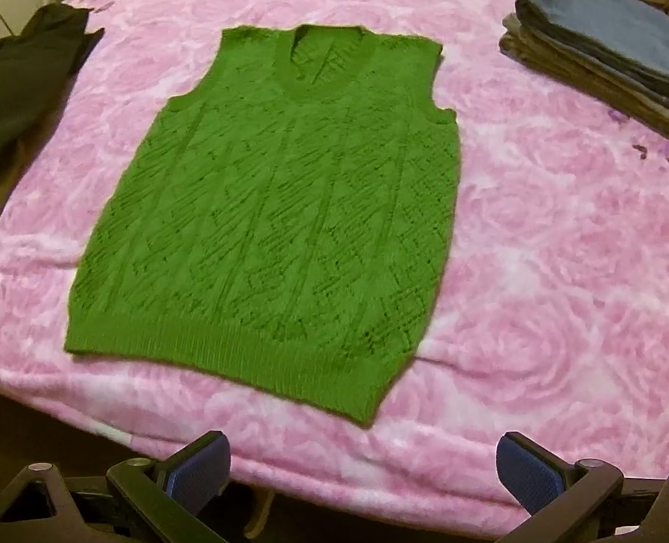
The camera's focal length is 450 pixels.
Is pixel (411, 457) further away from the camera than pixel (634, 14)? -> no
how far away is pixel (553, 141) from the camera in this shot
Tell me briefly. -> Looking through the camera, pixel (553, 141) is about 0.503 metres away.
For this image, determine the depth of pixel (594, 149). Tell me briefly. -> Looking through the camera, pixel (594, 149) is about 0.490 metres away.
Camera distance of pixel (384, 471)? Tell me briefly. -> Seen from the camera, pixel (384, 471) lies at a depth of 0.348 metres.
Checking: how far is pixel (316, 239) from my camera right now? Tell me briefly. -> The camera is separated from pixel (316, 239) by 0.448 metres.
